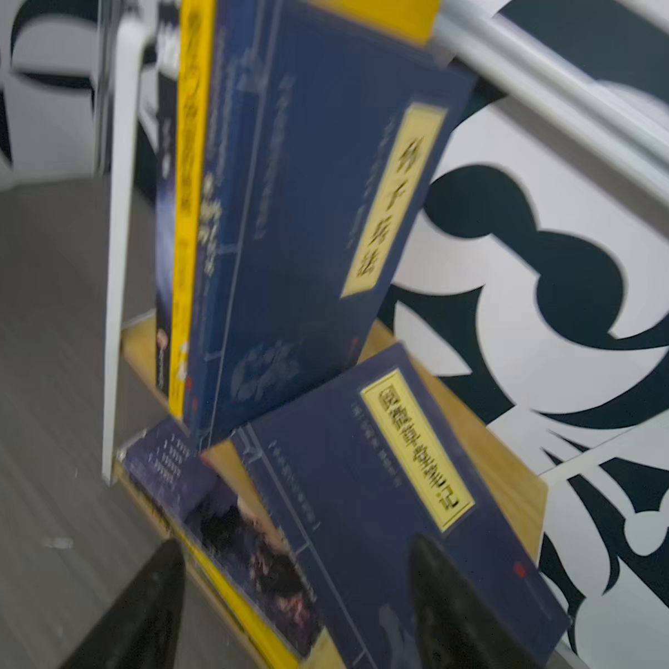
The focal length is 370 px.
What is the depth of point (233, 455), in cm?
21.5
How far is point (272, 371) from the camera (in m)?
0.209
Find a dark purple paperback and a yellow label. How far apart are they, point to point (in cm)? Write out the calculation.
Dark purple paperback: pixel (166, 468), depth ≈ 31.5 cm
Yellow label: pixel (397, 414), depth ≈ 25.2 cm
Gap across the image ≈ 18.6 cm
Depth gap = 31.5 − 25.2 = 6.3 cm
Distance = √(gap across the image² + depth gap²) = √(18.6² + 6.3²) = 19.6 cm
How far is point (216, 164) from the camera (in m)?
0.127
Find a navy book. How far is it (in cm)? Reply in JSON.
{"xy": [360, 468], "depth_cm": 22.7}
